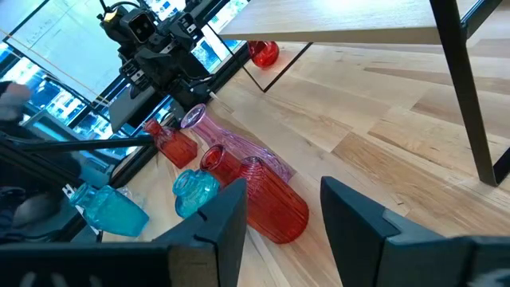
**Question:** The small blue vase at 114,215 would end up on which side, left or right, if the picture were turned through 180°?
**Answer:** right

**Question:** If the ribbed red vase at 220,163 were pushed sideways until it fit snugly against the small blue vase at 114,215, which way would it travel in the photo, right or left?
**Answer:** left

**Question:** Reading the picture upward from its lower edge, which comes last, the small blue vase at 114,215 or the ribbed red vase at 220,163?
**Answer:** the ribbed red vase

